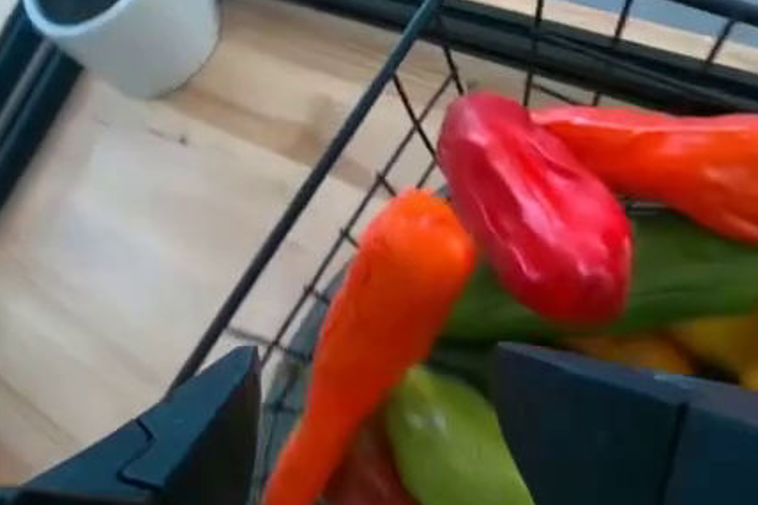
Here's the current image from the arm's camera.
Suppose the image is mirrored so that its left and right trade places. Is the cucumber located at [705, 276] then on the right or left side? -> left
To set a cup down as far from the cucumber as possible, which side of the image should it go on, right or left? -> left
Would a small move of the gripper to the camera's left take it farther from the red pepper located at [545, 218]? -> yes
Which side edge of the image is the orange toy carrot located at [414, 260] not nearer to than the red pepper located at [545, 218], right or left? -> right
